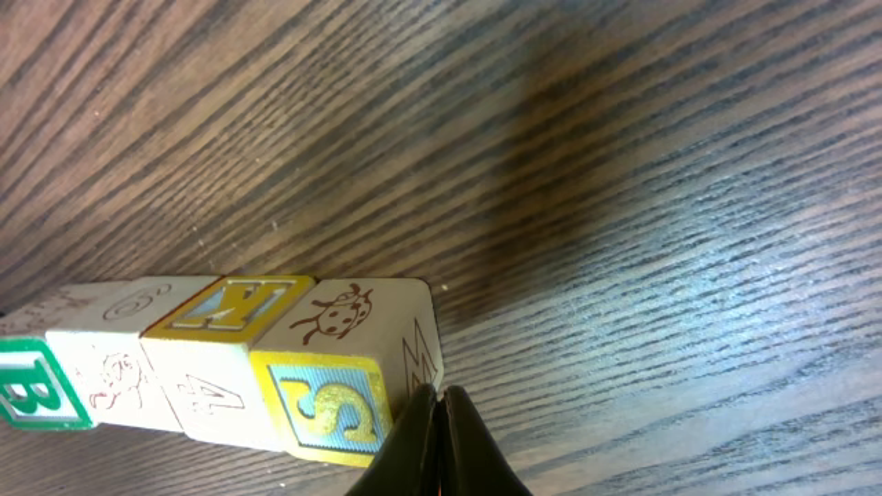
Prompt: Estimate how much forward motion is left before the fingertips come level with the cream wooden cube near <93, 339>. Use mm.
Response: 13mm

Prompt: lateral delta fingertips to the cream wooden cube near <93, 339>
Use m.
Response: 0.081m left

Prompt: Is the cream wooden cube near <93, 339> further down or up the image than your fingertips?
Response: up

